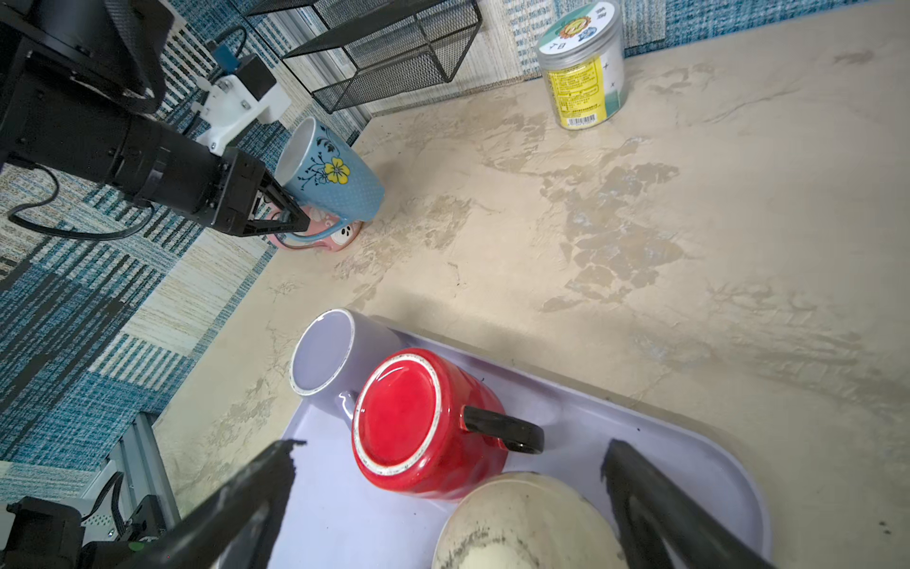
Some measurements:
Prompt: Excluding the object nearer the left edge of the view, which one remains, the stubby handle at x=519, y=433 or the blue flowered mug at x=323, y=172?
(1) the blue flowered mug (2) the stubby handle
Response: 2

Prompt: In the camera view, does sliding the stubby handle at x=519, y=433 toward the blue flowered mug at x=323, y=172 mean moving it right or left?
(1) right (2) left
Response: 2

